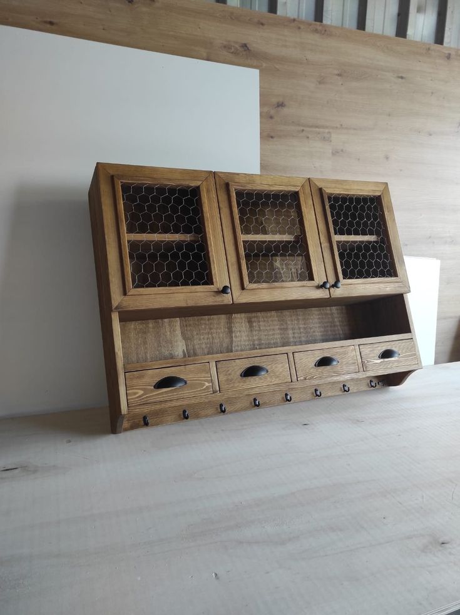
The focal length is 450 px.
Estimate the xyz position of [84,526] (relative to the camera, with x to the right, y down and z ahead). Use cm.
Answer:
(-28, 43, 88)

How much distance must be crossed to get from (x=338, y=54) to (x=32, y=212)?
1.58 m

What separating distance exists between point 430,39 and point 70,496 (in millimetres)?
2710

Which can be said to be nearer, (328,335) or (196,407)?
(196,407)

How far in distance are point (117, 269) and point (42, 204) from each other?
0.49 meters

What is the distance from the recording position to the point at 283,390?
1475mm

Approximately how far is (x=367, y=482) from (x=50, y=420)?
102cm

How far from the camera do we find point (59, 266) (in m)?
1.59

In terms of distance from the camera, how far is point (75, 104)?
1.62m

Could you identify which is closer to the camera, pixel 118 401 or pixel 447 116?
pixel 118 401

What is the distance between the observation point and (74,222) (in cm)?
161

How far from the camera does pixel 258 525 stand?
0.87 meters

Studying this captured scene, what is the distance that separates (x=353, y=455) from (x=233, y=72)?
1.55m

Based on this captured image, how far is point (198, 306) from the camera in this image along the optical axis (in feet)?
4.51

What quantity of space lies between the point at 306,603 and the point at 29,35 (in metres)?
1.81

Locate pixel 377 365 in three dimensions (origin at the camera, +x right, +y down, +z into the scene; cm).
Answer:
(51, 20, 159)

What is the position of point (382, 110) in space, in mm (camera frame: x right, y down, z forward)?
(757, -977, 2252)

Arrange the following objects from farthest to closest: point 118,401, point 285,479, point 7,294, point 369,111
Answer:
point 369,111
point 7,294
point 118,401
point 285,479

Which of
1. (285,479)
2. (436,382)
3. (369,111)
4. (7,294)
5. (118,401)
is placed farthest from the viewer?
(369,111)

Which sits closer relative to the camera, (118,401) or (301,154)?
(118,401)

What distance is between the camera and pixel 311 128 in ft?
6.85

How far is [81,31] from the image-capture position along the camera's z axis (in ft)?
5.41

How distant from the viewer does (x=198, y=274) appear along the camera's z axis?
142 cm
